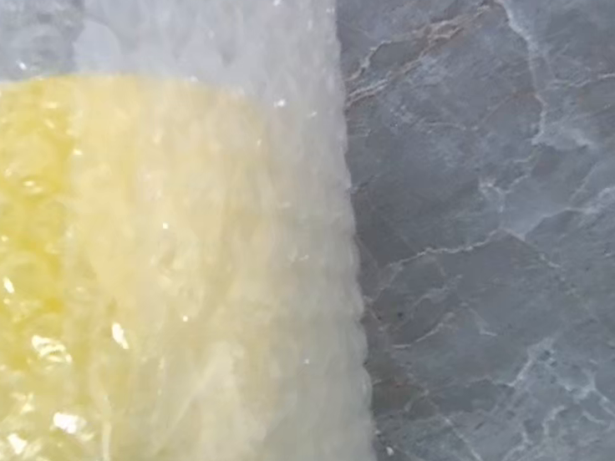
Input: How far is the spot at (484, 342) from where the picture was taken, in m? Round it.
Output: Roughly 0.16 m
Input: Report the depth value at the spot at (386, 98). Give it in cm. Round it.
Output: Roughly 17 cm
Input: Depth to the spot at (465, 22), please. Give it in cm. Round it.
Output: Roughly 17 cm
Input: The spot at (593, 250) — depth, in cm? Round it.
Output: Roughly 16 cm
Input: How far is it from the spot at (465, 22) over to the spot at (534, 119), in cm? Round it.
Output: Roughly 3 cm
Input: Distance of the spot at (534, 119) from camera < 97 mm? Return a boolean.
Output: False
